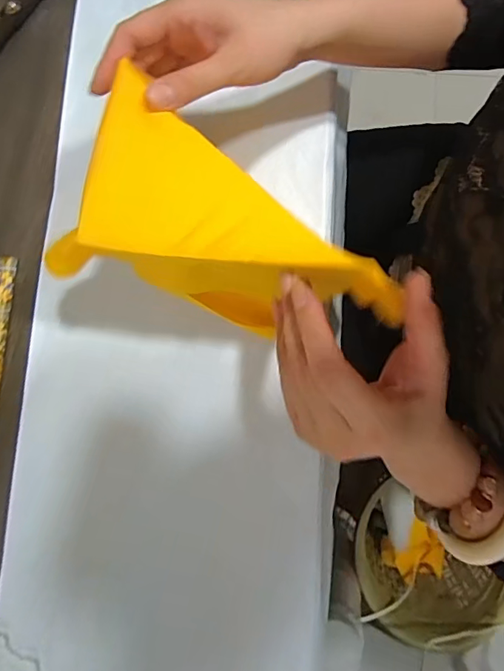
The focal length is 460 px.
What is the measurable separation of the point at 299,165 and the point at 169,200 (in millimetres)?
187

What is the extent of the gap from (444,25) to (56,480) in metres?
0.50

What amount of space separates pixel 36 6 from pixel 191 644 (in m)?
0.59

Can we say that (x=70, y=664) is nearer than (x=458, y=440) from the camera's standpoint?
No

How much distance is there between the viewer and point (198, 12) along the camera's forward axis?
24.3 centimetres

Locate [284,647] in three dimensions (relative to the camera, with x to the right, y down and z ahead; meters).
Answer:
(0.030, 0.213, 0.437)

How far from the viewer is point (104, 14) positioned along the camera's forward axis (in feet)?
1.35

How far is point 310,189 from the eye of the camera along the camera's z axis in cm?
40.9

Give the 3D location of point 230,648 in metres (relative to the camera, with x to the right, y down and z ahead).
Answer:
(-0.011, 0.216, 0.446)

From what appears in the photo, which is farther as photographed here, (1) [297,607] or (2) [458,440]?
(1) [297,607]

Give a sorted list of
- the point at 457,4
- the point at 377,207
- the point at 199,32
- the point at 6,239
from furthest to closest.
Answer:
the point at 377,207 > the point at 6,239 > the point at 457,4 > the point at 199,32

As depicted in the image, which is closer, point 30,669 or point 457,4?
point 457,4

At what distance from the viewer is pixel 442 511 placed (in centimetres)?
33.5

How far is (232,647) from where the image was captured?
44.6cm

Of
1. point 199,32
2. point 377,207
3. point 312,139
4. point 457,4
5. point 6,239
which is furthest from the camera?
point 377,207

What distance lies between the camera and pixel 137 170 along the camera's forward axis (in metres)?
0.27

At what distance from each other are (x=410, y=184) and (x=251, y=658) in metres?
0.44

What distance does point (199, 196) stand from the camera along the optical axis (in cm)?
26.1

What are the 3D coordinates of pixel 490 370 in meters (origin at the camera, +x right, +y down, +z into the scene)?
(0.145, 0.012, 0.284)

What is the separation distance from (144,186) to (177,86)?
0.06 m

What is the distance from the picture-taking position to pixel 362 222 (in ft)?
1.63

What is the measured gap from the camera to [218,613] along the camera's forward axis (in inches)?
17.71

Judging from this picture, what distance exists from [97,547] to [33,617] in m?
0.06
